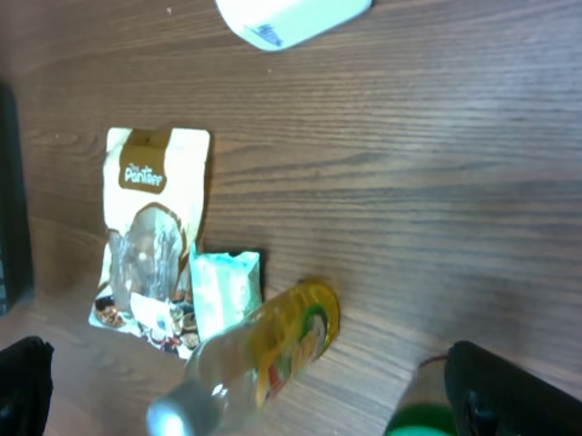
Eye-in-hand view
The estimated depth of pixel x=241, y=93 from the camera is 331 mm.
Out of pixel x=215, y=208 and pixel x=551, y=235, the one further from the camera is pixel x=215, y=208.
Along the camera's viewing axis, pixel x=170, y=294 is 369 mm out.
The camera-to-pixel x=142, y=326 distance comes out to 408 mm.
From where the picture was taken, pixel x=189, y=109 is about 362 mm away.
